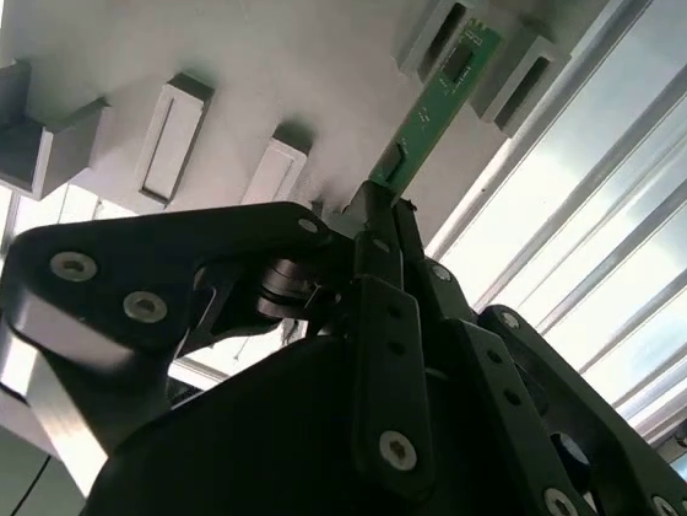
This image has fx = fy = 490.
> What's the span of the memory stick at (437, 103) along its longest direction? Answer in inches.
2.4 inches
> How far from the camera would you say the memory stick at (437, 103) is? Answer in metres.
0.163 metres
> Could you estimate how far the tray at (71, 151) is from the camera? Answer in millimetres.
199 millimetres
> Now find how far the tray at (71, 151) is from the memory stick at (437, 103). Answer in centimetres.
14.9 centimetres
